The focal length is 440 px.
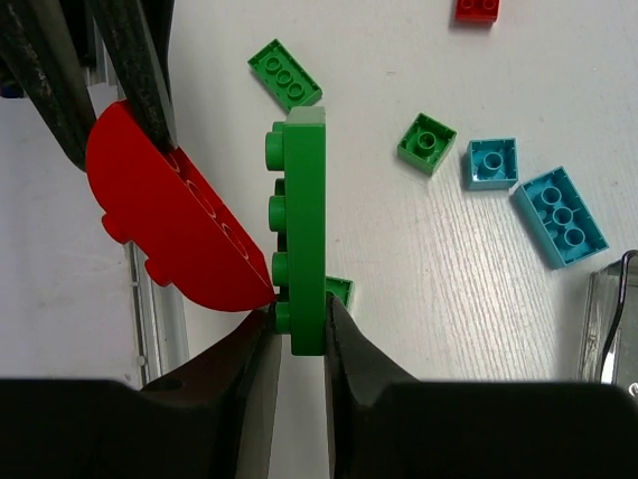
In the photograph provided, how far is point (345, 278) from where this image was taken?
0.337 meters

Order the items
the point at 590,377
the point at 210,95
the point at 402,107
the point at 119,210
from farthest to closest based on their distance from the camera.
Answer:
1. the point at 210,95
2. the point at 402,107
3. the point at 590,377
4. the point at 119,210

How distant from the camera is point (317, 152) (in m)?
0.100

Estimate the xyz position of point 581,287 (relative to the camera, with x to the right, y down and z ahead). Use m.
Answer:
(0.187, 0.034, 0.306)

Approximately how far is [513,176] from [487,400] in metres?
0.312

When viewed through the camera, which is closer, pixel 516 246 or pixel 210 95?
pixel 516 246

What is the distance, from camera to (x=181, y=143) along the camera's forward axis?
1.261 feet

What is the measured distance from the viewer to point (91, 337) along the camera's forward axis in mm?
361

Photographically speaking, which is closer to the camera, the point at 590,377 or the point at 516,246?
the point at 590,377

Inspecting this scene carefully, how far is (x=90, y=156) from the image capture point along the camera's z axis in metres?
0.102

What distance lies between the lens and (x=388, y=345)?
32.2 centimetres

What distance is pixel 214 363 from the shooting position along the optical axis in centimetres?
8.9

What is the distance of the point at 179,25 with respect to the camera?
16.07 inches

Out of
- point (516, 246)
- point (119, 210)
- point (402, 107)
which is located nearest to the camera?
point (119, 210)

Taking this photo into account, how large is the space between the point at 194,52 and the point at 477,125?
25.5 centimetres

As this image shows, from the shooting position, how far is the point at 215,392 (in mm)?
70

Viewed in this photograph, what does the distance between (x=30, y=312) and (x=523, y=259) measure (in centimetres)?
40.7

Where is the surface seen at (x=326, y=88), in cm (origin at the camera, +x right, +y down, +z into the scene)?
(0.6, -12.5, 37.0)

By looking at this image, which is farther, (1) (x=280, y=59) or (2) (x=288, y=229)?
(1) (x=280, y=59)

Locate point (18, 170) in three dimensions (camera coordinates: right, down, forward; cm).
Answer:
(-27.8, -6.4, 40.7)

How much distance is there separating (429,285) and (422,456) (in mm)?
305

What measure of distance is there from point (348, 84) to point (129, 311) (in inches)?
10.26

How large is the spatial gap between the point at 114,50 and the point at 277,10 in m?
0.337
